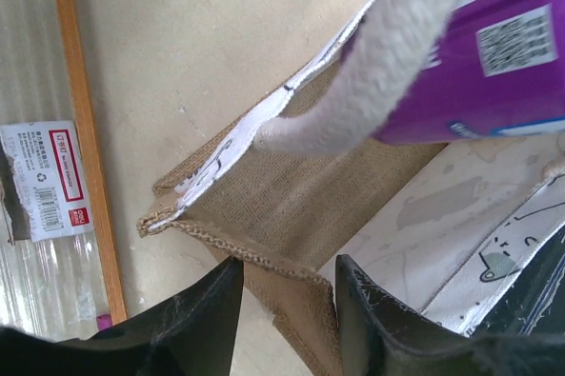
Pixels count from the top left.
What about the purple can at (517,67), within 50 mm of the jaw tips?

nope

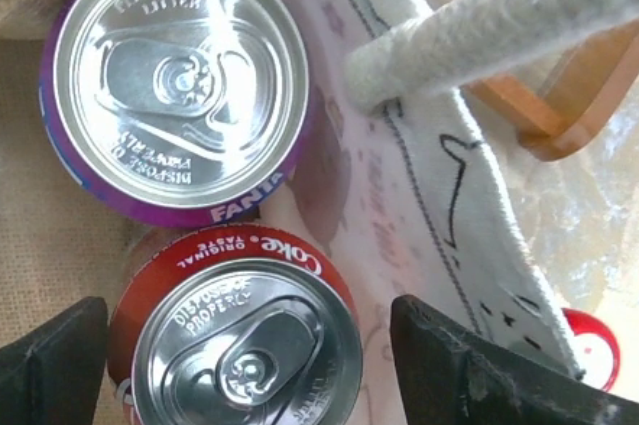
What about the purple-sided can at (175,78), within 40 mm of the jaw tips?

nope

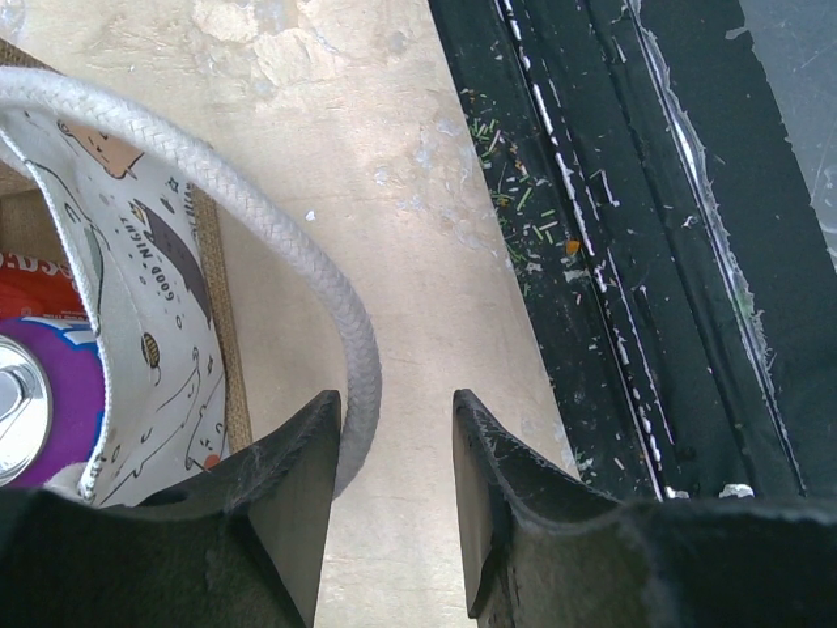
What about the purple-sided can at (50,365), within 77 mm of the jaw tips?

nope

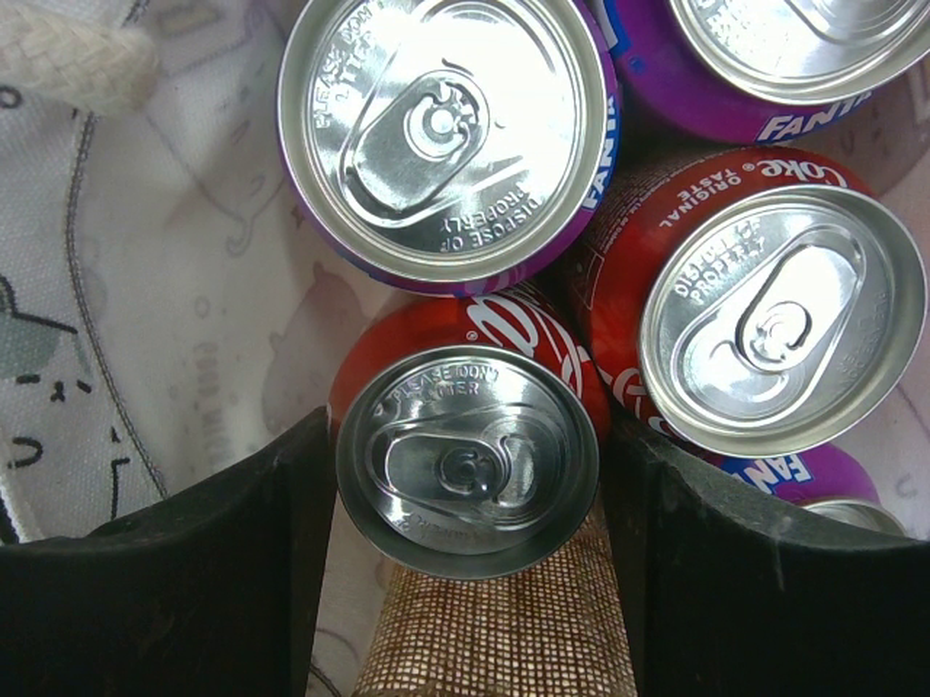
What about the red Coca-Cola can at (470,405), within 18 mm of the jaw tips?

nope

